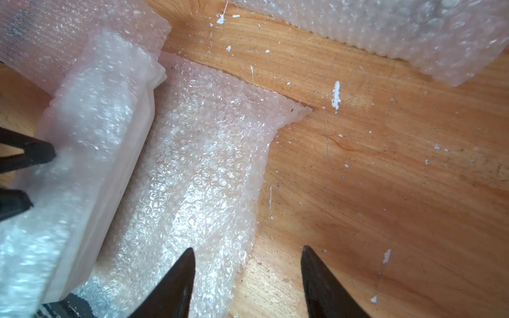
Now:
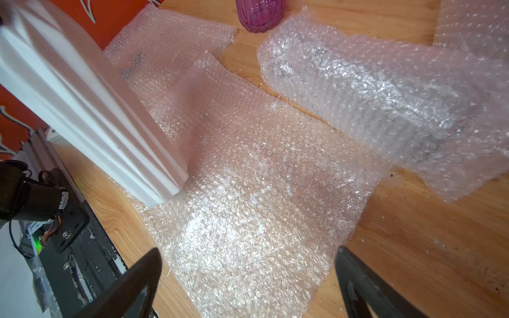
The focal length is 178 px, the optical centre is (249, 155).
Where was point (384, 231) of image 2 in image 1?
[372, 148]
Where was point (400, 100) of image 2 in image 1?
out of view
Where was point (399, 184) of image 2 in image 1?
[388, 85]
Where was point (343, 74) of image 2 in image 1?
out of view
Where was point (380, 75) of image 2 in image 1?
out of view
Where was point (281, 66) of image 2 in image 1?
out of view
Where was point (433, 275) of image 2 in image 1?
[434, 188]
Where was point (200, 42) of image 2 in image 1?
out of view
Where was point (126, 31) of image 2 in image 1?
out of view
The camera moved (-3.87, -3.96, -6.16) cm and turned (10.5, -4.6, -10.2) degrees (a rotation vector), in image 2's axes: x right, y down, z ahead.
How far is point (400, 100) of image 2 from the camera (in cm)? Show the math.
Match in image 1: out of view, so can't triangulate
Estimated depth ~ 16.8 cm
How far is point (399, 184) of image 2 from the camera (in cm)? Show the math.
Match in image 1: (388, 85)
Lens distortion: small, but non-square pixels can throw off triangulation
Estimated depth ~ 22.4 cm
